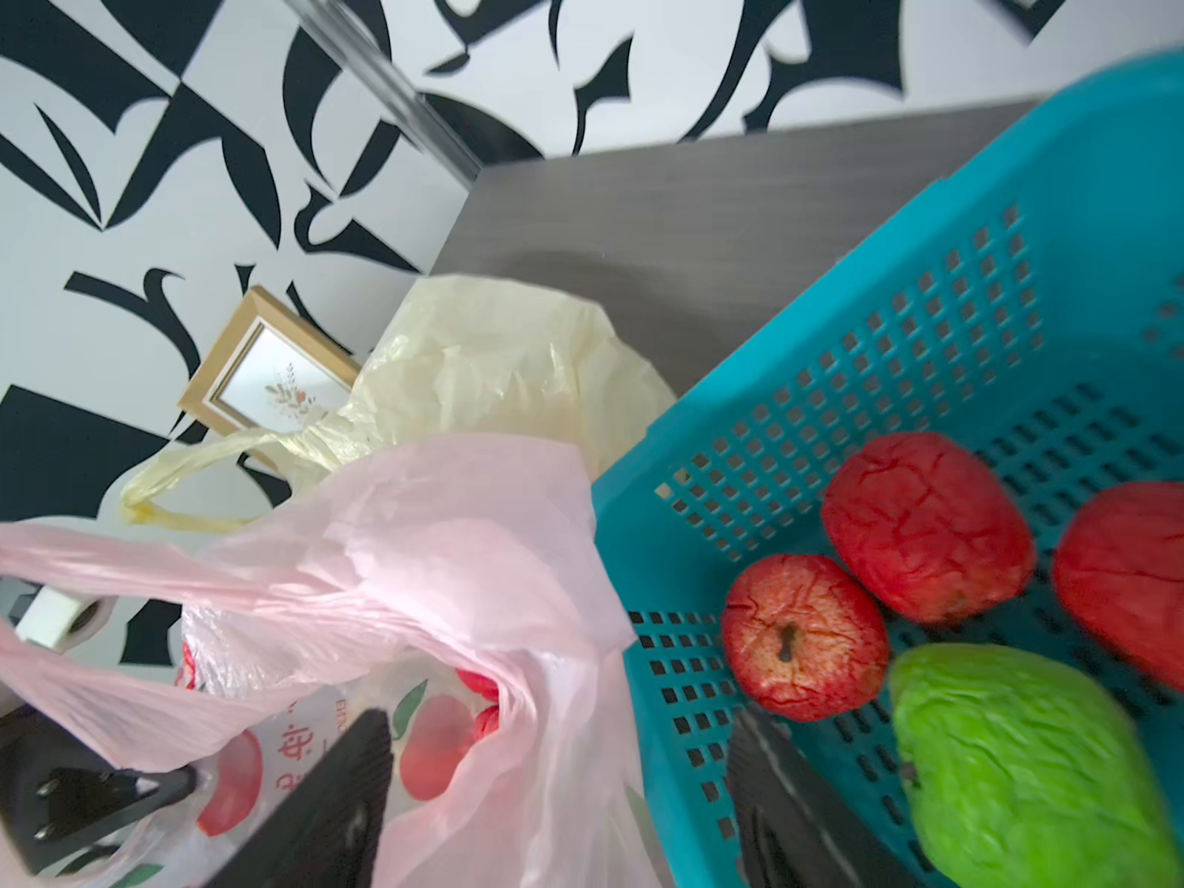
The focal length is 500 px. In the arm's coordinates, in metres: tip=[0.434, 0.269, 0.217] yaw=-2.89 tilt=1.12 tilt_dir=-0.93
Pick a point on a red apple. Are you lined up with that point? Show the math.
Red apple: at (802, 638)
Going straight down, the gripper lands at: (830, 748)
Offset right in the image ≈ 0.012 m (measured parallel to the ground, though from here the point appears left of the landing spot)
Offset up in the image ≈ 0.035 m
Image right, in the arm's axes = (cos(yaw), sin(yaw)) = (cos(-2.89), sin(-2.89)) = (-0.969, -0.249)
Image up, in the arm's axes = (-sin(yaw), cos(yaw)) = (0.249, -0.969)
Move = offset right * image right + offset up * image up = 0.012 * (-0.969, -0.249) + 0.035 * (0.249, -0.969) = (-0.003, -0.037) m
Goal = tip + move = (0.434, 0.269) + (-0.003, -0.037) = (0.431, 0.232) m
Length of the move = sqrt((-0.003)^2 + (-0.037)^2) = 0.037 m
Lined up (within 0.02 m)? 0.037 >= 0.02, so no
